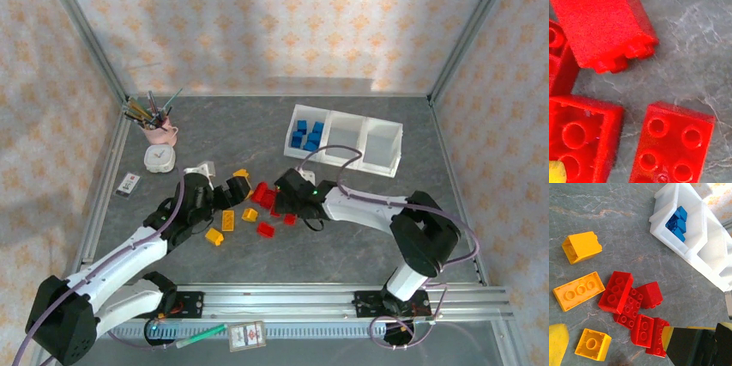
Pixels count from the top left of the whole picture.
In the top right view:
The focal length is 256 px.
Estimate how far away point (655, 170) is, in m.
0.115
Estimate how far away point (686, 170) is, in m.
0.113
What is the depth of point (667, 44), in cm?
13.5
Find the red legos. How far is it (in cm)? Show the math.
Position in the image: (664, 171)
Endpoints: (633, 165), (698, 182)
Apparent span = √((698 − 633)² + (182 − 165)²) = 67 px
True span ≈ 3.1 cm
Depth = focal length × true span / apparent span = 256 × 3.1 / 67 = 11.8 cm
